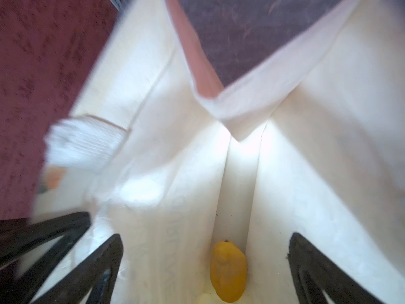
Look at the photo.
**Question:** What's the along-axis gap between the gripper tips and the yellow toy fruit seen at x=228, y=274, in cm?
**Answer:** Approx. 9 cm.

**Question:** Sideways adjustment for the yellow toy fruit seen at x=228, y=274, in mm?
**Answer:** Around 40 mm right.

